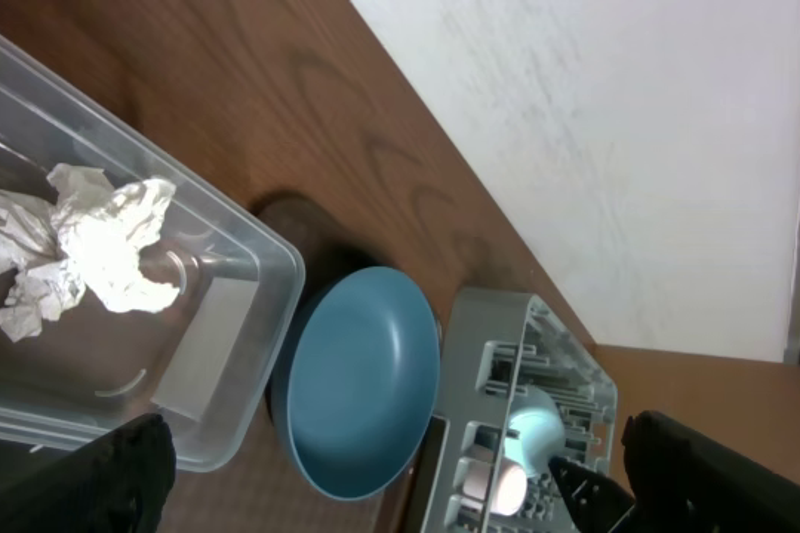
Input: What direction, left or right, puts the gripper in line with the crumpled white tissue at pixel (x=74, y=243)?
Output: left
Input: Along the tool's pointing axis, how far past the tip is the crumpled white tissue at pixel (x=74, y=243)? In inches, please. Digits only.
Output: 5.2
